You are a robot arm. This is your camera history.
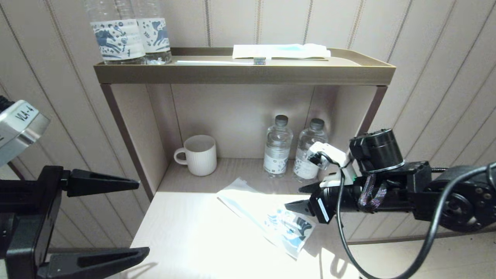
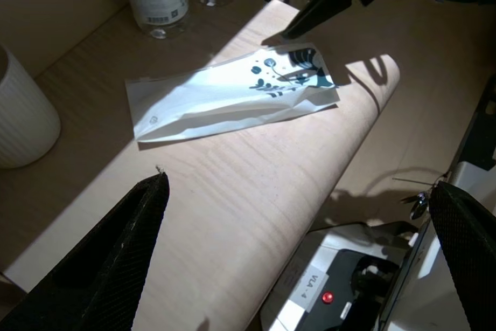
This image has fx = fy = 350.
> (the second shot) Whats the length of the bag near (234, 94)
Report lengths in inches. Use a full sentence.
The estimated length of the bag near (234, 94) is 10 inches.
